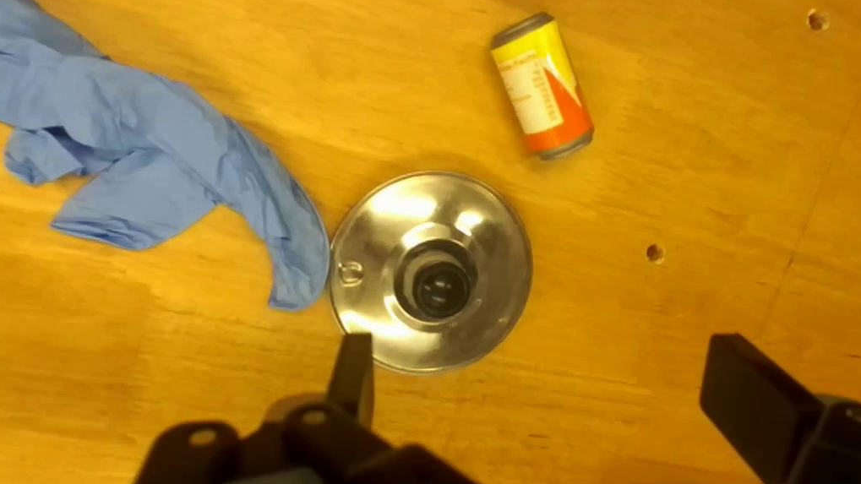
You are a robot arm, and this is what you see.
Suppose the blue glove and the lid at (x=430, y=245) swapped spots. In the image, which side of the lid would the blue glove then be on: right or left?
right
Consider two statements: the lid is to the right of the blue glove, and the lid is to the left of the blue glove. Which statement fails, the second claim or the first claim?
the second claim
